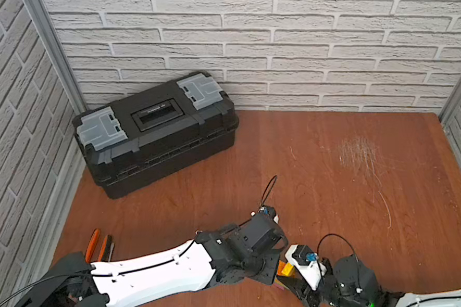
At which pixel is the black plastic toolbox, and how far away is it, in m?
(133, 150), 0.926 m
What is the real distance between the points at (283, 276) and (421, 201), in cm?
47.8
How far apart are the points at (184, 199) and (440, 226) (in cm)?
68.4
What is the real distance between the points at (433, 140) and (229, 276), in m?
0.881
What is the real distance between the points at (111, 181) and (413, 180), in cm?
83.2
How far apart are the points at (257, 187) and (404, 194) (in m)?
0.411
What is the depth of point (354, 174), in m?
1.089
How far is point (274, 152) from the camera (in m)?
1.141
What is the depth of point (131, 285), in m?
0.475
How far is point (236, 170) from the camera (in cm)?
109.6
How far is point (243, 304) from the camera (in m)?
0.856
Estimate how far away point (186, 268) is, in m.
0.544
